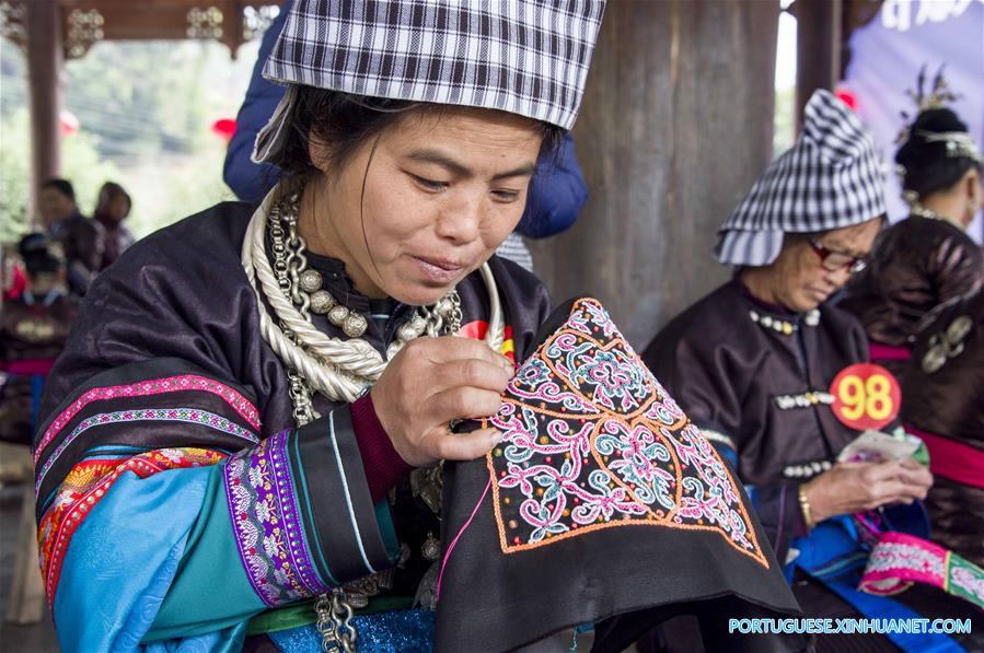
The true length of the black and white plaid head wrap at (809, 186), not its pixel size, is 0.9 ft.
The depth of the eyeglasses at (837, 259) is 7.2 ft.
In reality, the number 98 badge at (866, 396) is 0.3 ft wide.
